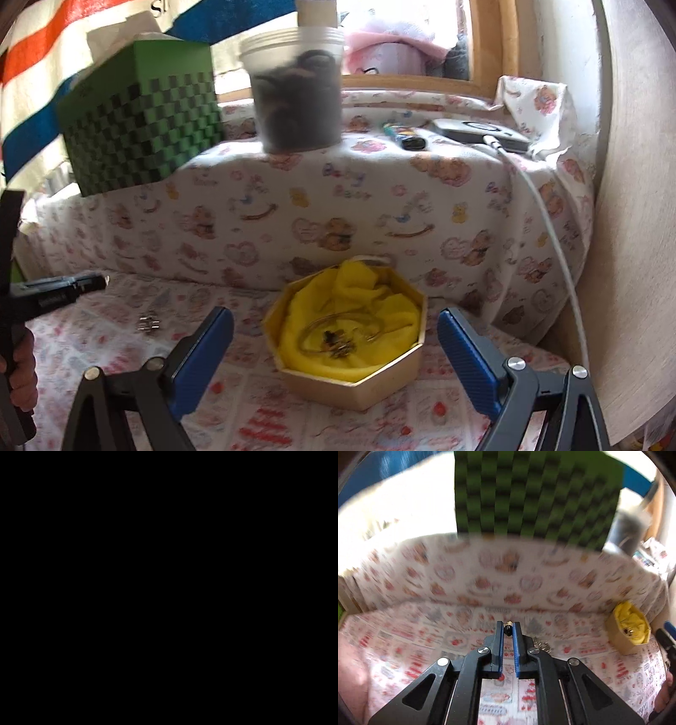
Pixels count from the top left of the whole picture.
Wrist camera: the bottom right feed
Estimate how far from the lens point x=458, y=570 is.
I'd say 17.6 cm.
Estimate how far from the lens the black bead near x=507, y=629 is.
I'd say 11.8 cm.
Estimate how far from the lens point x=407, y=660 is.
I'd say 13.6 cm.
Estimate how far from the lens point x=546, y=566 is.
I'd say 17.0 cm.
Estimate how far from the lens point x=485, y=652 is.
I'd say 7.2 cm.
Estimate how far from the lens point x=421, y=612 is.
I'd say 20.6 cm.
Let me check the distance from the black bead near x=507, y=629 to point x=485, y=652.
approx 4.8 cm
